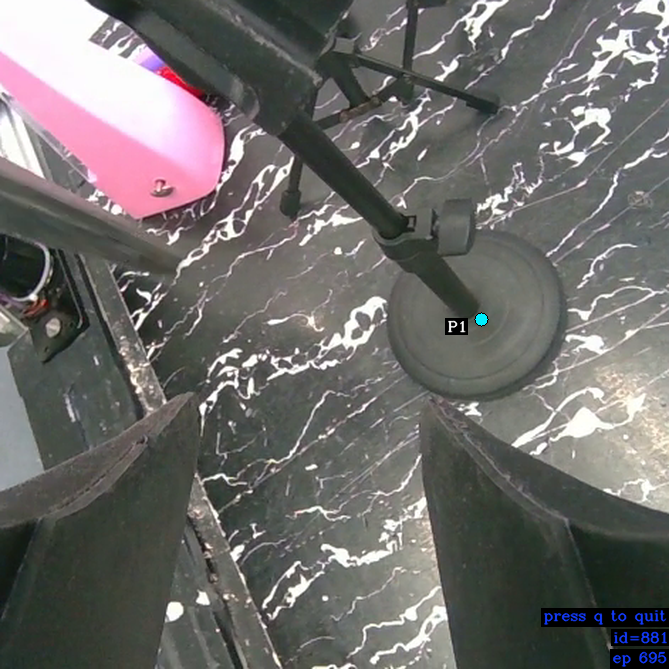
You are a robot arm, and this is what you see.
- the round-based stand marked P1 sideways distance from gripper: 11 cm to the right
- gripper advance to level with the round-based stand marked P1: 15 cm
